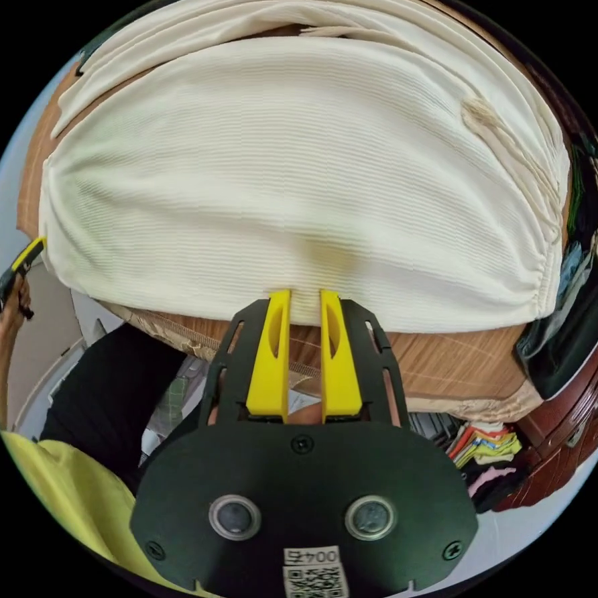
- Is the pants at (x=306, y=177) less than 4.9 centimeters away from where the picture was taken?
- No.
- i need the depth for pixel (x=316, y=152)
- 9.7 centimeters.
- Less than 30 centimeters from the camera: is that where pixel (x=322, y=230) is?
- Yes.
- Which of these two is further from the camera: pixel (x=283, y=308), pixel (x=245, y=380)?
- Pixel (x=283, y=308).
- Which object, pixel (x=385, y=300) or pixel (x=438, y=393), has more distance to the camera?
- Pixel (x=438, y=393).
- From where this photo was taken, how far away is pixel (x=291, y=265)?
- 12.7 centimeters.
